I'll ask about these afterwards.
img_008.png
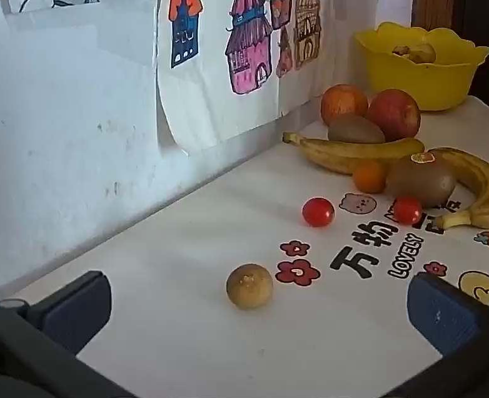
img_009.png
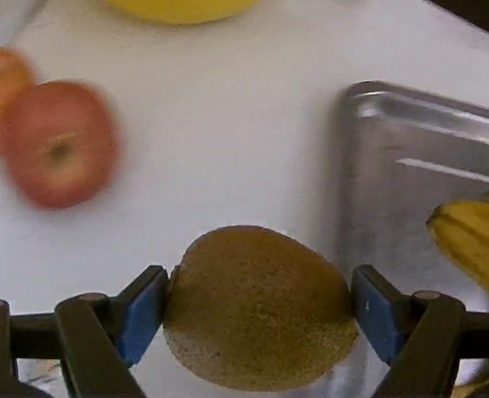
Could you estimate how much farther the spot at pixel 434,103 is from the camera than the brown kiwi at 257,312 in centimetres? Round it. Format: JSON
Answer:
{"estimate_cm": 20}
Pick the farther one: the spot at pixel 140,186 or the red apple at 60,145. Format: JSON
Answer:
{"estimate": "spot at pixel 140,186"}
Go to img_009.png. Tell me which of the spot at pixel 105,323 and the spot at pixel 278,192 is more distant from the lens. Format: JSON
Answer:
{"estimate": "spot at pixel 278,192"}
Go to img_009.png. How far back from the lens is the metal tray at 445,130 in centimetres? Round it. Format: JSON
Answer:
{"estimate_cm": 33}
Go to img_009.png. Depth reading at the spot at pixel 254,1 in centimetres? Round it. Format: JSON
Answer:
{"estimate_cm": 34}
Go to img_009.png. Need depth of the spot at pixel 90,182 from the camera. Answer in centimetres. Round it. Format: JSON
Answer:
{"estimate_cm": 24}
